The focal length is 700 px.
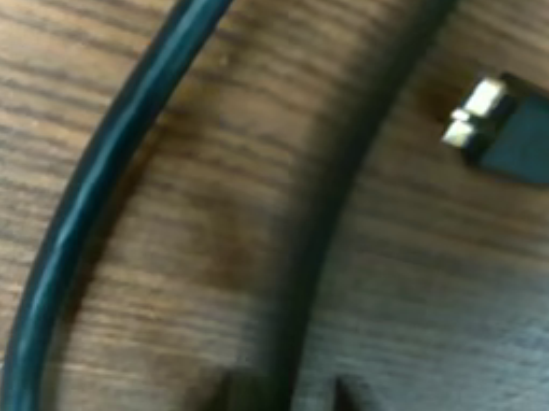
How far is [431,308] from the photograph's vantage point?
124 mm

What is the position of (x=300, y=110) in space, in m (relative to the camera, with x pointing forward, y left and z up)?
(0.107, -0.004, 0.015)

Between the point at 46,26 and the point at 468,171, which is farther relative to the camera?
the point at 468,171

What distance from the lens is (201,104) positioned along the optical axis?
0.10 m

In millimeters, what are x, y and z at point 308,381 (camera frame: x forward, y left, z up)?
(120, -6, -30)

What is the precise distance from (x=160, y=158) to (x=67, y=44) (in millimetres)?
20

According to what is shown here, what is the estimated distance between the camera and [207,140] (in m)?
0.10

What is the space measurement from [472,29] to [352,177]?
32mm

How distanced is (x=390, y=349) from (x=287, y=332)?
2.0 centimetres

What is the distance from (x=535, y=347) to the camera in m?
0.13

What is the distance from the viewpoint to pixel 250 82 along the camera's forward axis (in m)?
0.10

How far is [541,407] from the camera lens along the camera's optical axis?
0.454ft

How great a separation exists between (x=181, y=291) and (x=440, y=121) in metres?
0.05

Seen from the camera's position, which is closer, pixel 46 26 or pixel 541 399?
pixel 46 26

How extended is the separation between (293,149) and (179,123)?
1.8 cm

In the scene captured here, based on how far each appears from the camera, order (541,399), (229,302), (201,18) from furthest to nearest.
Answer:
(541,399) → (229,302) → (201,18)

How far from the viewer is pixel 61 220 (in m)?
0.10

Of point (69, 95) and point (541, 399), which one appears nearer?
point (69, 95)

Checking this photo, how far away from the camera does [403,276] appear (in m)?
0.12

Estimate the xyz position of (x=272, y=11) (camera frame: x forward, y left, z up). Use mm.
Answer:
(101, 0, 29)

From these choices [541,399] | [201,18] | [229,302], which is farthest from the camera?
[541,399]

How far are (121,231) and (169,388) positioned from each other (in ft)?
0.09

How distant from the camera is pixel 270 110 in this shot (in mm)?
105
